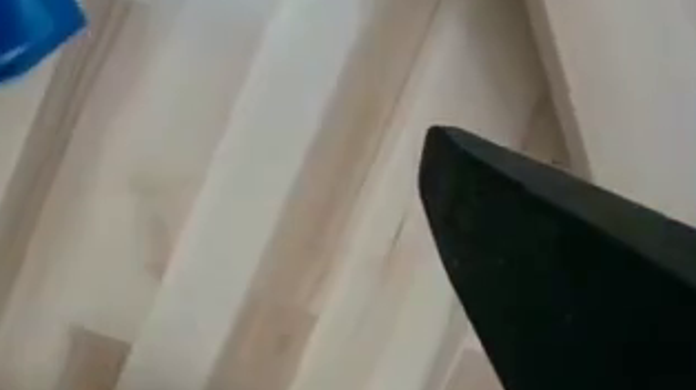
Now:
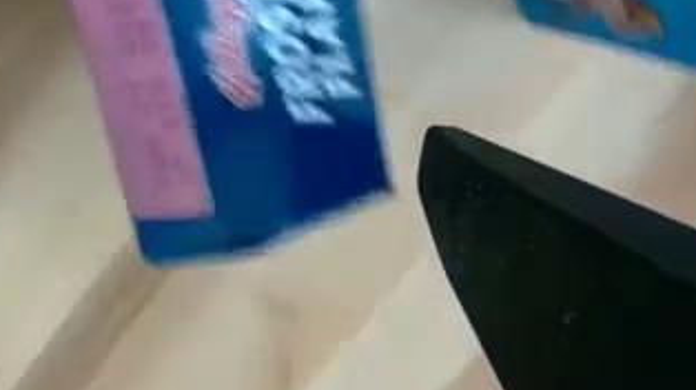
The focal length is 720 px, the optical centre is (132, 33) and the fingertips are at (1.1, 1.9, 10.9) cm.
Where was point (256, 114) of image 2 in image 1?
out of view
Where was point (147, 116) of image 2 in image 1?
out of view
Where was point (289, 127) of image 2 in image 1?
out of view
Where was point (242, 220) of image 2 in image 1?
[0, 48]
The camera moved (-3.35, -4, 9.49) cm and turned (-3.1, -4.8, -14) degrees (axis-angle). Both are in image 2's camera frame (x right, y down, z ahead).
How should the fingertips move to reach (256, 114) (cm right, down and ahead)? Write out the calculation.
Same point in image 1: out of view, so can't triangulate
Estimated depth: about 10.0 cm
Right of the camera = (x - centre x) * depth / focal length = (256 - 132) * 10.0 / 720 = 1.7 cm
Down from the camera = (y - centre y) * depth / focal length = (114 - 33) * 10.0 / 720 = 1.1 cm
From the fingertips = (right, down, depth) - fingertips = (1.7, 1.1, 10.0) - (1.1, 1.9, 10.9) = (0.6, -0.8, -0.9) cm
Is that point where the fingertips would close? maybe
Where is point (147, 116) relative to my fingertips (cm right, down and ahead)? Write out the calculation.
Same point in image 1: out of view, so can't triangulate
Estimated depth: about 10.0 cm
Right of the camera = (x - centre x) * depth / focal length = (147 - 132) * 10.0 / 720 = 0.2 cm
Down from the camera = (y - centre y) * depth / focal length = (116 - 33) * 10.0 / 720 = 1.2 cm
From the fingertips = (right, down, depth) - fingertips = (0.2, 1.2, 10.0) - (1.1, 1.9, 10.9) = (-0.9, -0.7, -0.9) cm
Is that point where the fingertips would close? yes
